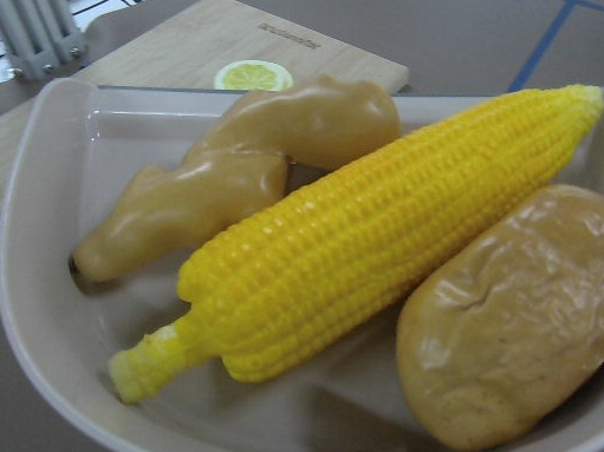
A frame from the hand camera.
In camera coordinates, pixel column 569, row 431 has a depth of 14.1 centimetres.
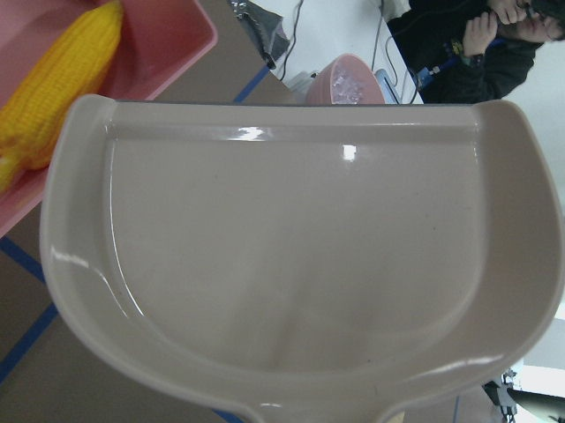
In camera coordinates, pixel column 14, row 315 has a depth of 31.8 centimetres.
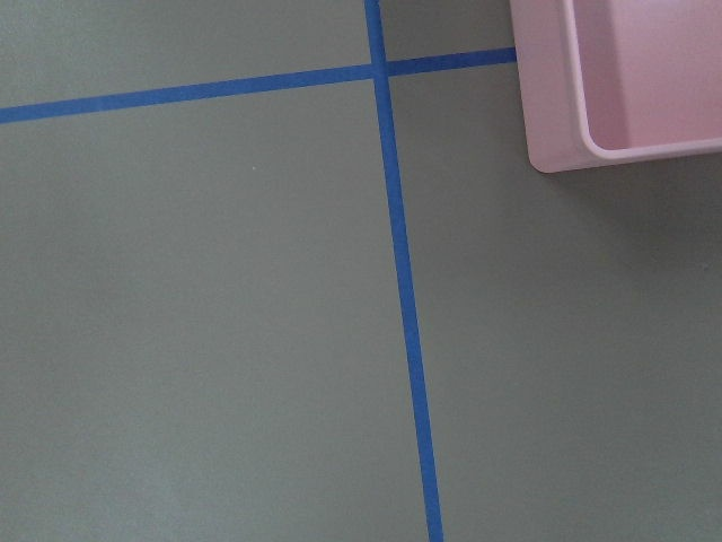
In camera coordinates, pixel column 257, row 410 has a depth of 35.4 centimetres.
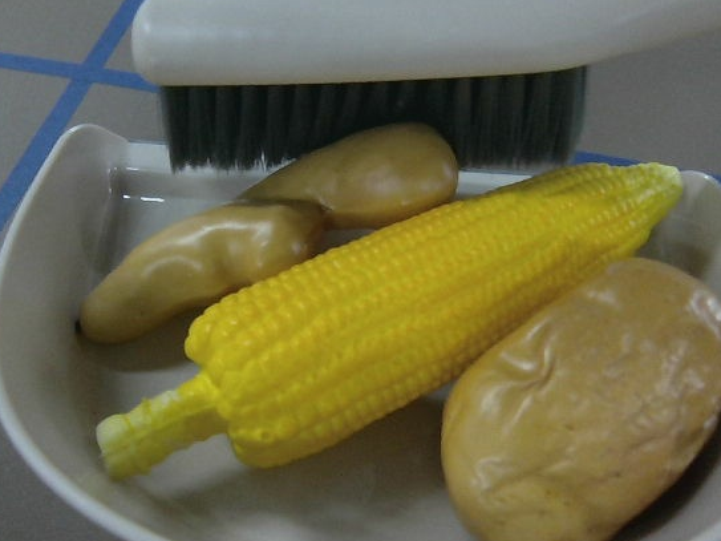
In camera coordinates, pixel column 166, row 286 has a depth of 19.5 centimetres.
